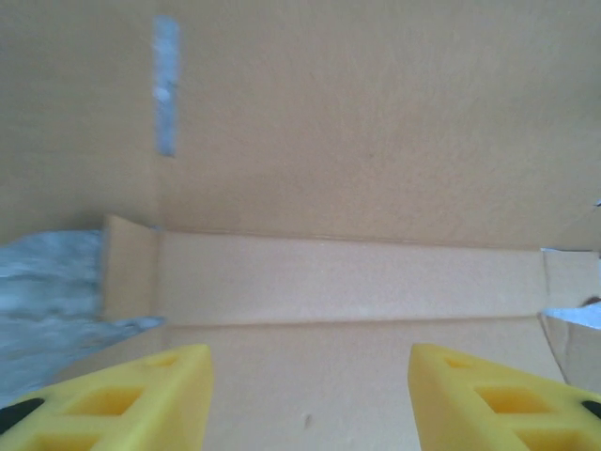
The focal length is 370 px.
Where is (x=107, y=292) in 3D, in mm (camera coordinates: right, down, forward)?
(-88, 30, 163)

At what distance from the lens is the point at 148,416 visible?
6.0 cm

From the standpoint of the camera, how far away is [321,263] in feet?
0.807

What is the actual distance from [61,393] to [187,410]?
0.024 m

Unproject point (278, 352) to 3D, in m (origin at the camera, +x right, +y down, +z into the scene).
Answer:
(-0.015, 0.072, 0.210)

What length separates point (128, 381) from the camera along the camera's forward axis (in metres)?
0.071

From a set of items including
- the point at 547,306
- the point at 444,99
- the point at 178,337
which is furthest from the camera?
the point at 547,306

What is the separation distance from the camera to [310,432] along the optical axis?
0.197 metres

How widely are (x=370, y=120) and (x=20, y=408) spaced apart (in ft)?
0.503

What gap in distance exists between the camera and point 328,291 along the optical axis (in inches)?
9.39

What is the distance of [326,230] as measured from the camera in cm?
24.5

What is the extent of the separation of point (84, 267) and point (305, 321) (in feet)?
0.413

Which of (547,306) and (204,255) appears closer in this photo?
(204,255)

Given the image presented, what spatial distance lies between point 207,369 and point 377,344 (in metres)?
0.167

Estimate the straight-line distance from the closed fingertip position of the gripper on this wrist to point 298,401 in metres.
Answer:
0.125

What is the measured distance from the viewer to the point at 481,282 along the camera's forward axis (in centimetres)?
29.4

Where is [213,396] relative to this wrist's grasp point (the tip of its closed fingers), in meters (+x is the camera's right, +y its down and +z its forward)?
(-0.048, 0.052, 0.095)

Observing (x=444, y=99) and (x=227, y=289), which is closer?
(x=444, y=99)

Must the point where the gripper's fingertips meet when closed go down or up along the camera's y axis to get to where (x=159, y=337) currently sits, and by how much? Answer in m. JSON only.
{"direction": "down", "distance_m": 0.023}

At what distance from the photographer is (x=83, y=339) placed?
17.7cm

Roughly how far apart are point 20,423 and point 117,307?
0.120 metres

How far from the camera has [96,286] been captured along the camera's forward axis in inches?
7.44

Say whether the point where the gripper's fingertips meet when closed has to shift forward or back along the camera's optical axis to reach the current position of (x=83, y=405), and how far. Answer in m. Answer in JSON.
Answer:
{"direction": "back", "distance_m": 0.027}

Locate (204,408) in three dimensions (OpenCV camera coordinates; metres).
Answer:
(-0.024, 0.044, 0.088)

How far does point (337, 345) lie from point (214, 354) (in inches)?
2.92

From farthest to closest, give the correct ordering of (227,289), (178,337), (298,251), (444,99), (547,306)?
(547,306) → (298,251) → (227,289) → (178,337) → (444,99)

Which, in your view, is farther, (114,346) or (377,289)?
(377,289)
